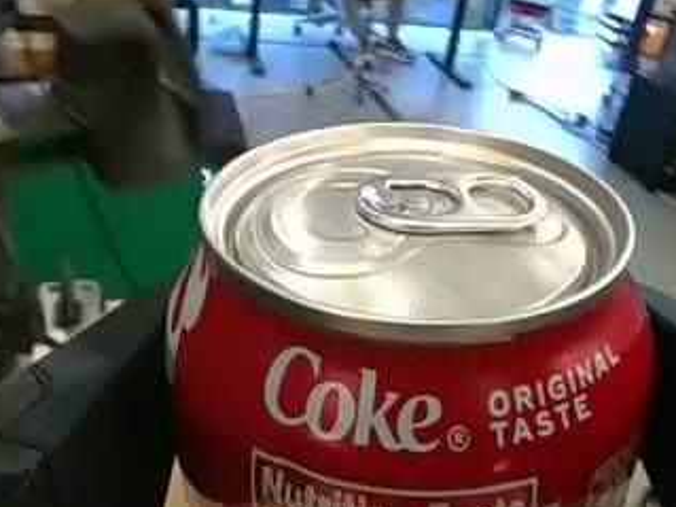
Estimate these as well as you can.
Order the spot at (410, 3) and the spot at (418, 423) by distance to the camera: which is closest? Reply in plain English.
the spot at (418, 423)
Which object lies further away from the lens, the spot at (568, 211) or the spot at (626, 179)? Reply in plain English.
The spot at (626, 179) is the more distant one.
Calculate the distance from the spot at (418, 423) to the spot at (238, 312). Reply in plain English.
Close to 22mm.
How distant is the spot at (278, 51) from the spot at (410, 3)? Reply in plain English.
Straight line: 931mm.
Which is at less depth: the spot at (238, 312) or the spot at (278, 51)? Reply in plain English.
The spot at (238, 312) is the nearer one.
